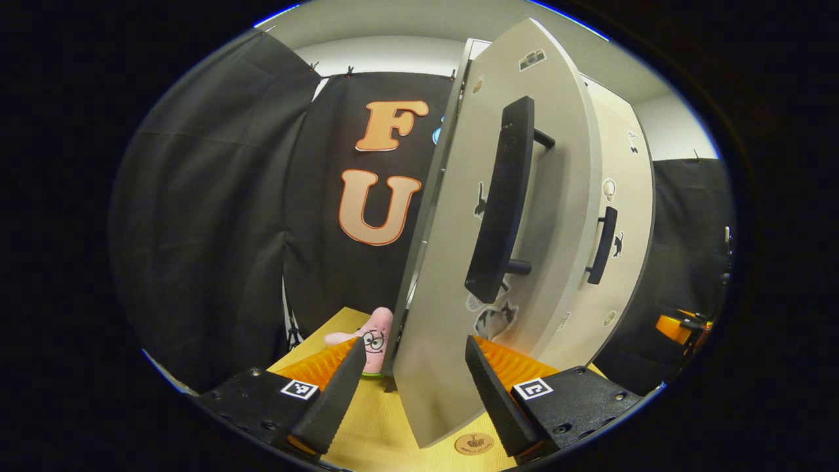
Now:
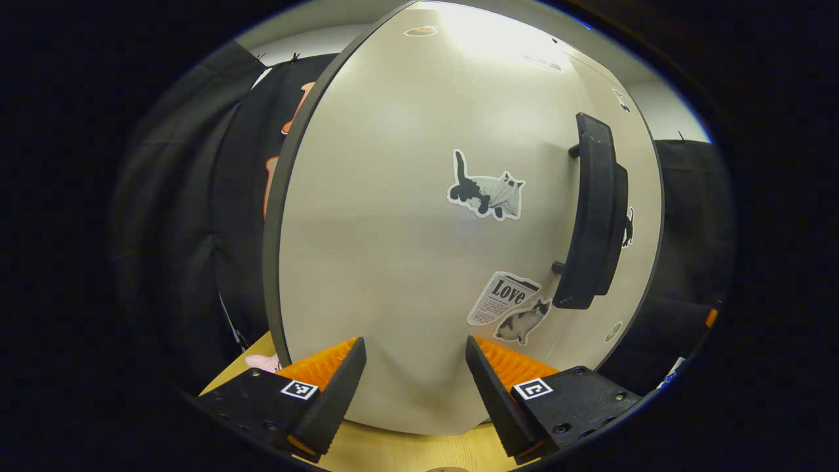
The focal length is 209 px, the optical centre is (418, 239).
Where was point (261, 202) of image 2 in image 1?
[336, 207]
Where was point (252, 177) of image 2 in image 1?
[324, 182]
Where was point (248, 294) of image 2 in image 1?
[310, 284]
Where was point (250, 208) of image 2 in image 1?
[323, 210]
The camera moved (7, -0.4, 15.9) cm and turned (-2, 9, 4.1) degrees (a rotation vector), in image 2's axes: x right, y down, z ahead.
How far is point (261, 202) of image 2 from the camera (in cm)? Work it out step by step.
Same point in image 1: (336, 207)
Lens distortion: too large to triangulate
Depth ≈ 54.7 cm
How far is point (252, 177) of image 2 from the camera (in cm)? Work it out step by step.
Same point in image 1: (324, 182)
Lens distortion: too large to triangulate
Depth ≈ 53.0 cm
